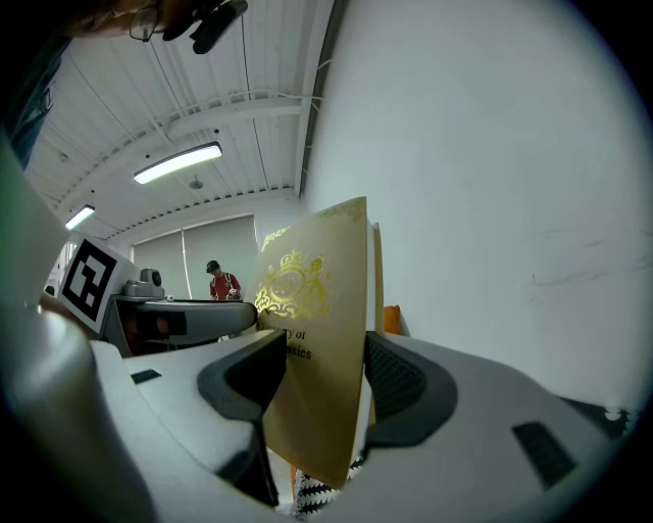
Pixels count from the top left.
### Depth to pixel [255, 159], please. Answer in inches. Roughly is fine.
73 in

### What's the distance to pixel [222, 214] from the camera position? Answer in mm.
2671 mm

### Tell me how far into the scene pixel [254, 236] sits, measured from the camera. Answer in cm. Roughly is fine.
288 cm

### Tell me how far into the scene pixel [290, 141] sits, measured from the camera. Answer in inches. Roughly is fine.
67 in

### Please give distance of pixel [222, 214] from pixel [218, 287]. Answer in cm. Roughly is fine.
149 cm

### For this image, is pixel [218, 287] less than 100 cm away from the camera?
no

